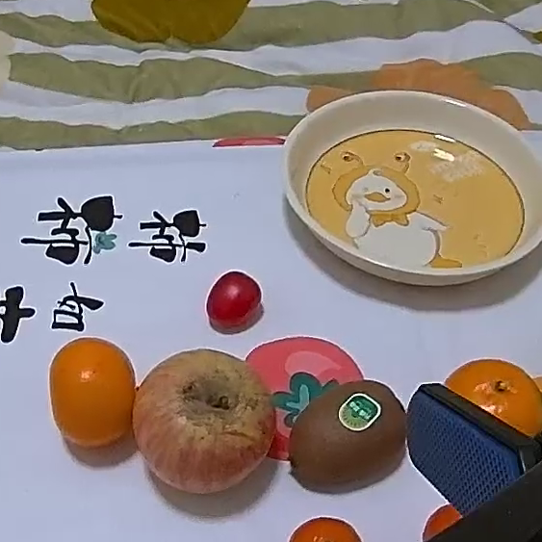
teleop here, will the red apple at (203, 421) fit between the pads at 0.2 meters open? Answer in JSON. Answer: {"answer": true}
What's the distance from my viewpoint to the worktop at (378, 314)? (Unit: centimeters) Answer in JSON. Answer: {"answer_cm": 43.4}
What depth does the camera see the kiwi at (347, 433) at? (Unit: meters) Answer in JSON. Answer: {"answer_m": 0.339}
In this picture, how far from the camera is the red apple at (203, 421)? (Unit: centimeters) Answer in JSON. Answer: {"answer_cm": 32.5}
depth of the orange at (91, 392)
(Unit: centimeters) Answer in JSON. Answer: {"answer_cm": 35.8}
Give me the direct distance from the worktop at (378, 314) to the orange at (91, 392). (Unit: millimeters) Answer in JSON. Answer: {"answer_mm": 188}
